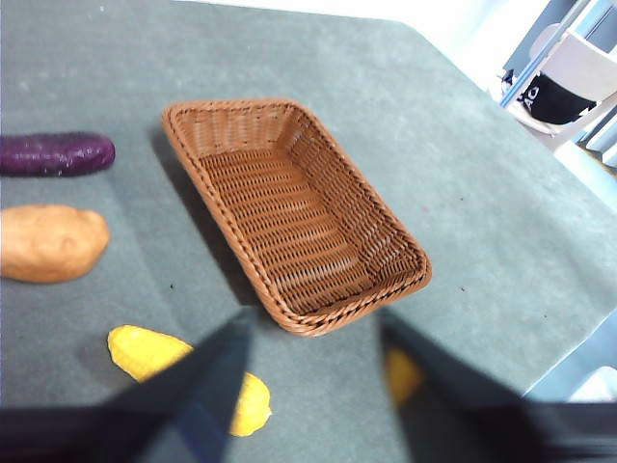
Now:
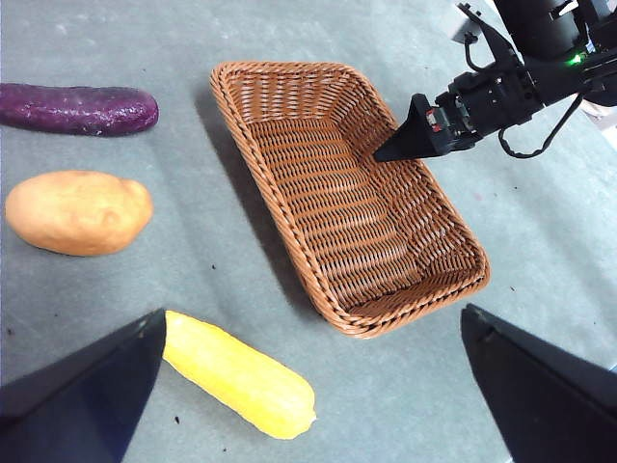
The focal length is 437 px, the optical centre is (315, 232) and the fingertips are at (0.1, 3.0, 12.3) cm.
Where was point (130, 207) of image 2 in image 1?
[87, 234]
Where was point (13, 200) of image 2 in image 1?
out of view
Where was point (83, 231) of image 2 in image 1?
[43, 257]
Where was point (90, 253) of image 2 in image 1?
[52, 279]
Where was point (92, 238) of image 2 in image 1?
[52, 264]
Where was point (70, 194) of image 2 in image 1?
[30, 224]
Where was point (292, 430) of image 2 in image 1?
[248, 425]
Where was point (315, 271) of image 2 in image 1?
[264, 278]
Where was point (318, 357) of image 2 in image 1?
[276, 362]
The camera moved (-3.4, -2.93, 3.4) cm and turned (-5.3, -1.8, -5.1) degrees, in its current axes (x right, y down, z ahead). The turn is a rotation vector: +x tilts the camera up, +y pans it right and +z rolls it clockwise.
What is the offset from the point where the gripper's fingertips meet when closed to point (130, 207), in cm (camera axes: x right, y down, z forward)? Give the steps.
Same point in image 1: (87, 234)
Lens distortion: small
With the camera's turn undone = (87, 234) rotated by (5.3, 1.8, 5.1) degrees = (105, 174)
Shift in y = 174 − 207 = -33 px
Pixels from centre = 174 − 232 = -58 px
Depth = (focal length × move down − pixels from centre × move ahead) ÷ shift = (437 × (-2.93) − (-58) × 3.4) ÷ (-33) = (-1280.41 − (-197.2)) ÷ (-33) = -1083.21 ÷ (-33) = 32.8 cm
Right of the camera = (x − centre x) × depth ÷ focal length = (130 − 315) × 32.8 ÷ 437 = -13.9 cm
Down from the camera = (y − centre y) × depth ÷ focal length = (207 − 232) × 32.8 ÷ 437 = -1.9 cm
From the fingertips = (right, down, depth) − fingertips = (-13.9, -1.9, 32.8) − (0.1, 3.0, 12.3) = (-14.0, -4.9, 20.5) cm
Between the fingers? no
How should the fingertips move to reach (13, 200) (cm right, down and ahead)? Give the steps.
Same point in image 1: out of view, so can't triangulate
Depth by eye ≈ 29.0 cm
Right of the camera = (x − centre x) × depth ÷ focal length = (13 − 315) × 29.0 ÷ 437 = -20.0 cm
Down from the camera = (y − centre y) × depth ÷ focal length = (200 − 232) × 29.0 ÷ 437 = -2.1 cm
From the fingertips = (right, down, depth) − fingertips = (-20.0, -2.1, 29.0) − (0.1, 3.0, 12.3) = (-20.1, -5.1, 16.7) cm
Between the fingers? no
